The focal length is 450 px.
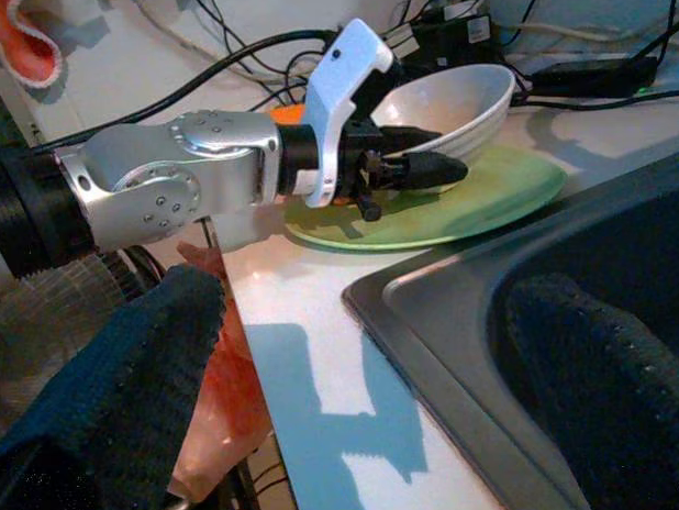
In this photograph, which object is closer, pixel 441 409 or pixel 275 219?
pixel 441 409

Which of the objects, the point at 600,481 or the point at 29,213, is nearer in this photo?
the point at 600,481

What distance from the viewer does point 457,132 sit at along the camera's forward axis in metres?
0.313

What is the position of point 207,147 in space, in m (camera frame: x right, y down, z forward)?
(-0.076, -0.062, 0.252)

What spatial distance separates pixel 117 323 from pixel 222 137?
20.3 centimetres

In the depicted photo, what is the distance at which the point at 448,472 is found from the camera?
0.177 metres

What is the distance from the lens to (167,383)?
7.5 cm

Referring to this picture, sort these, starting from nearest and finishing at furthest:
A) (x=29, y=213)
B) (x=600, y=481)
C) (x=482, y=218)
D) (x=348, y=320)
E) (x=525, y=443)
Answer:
(x=600, y=481)
(x=525, y=443)
(x=29, y=213)
(x=348, y=320)
(x=482, y=218)

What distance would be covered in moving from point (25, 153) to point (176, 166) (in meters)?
0.075

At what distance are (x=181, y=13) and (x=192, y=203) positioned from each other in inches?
25.11

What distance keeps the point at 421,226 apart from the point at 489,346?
130 mm

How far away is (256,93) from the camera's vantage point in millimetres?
826

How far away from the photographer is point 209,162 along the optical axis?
25.1 centimetres

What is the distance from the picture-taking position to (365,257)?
0.335 m

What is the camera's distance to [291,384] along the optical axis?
0.796 ft

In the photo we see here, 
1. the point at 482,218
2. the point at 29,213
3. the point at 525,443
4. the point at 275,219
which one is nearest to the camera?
the point at 525,443

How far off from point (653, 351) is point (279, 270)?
0.301 m

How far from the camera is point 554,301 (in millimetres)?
86

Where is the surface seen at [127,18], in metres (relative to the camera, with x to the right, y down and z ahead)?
(-0.352, -0.395, 0.721)

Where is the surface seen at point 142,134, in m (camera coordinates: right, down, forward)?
(-0.112, -0.068, 0.247)

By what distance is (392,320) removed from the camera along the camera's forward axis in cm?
26.2

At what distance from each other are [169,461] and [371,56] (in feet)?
0.750
